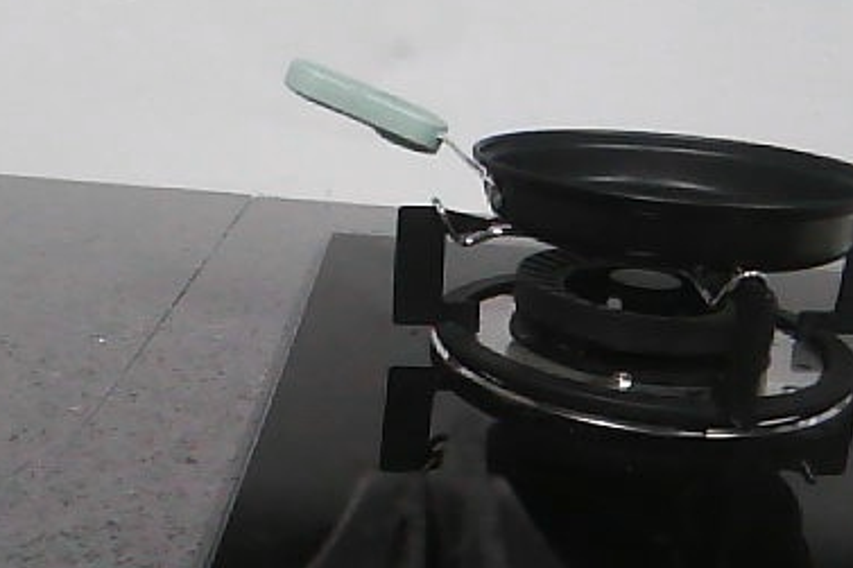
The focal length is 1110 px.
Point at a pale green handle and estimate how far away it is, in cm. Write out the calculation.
Pixel: (365, 105)
Edge pixels: (288, 72), (447, 143)
Size in the image = sqrt((447 - 288)^2 + (143 - 72)^2) = 174 px
Real size: about 6.2 cm
Depth = focal length * real size / size in the image = 1110 * 6.2 / 174 = 39.6 cm
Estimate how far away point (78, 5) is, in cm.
70.3
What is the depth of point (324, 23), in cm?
71.0
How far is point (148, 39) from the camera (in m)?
0.711
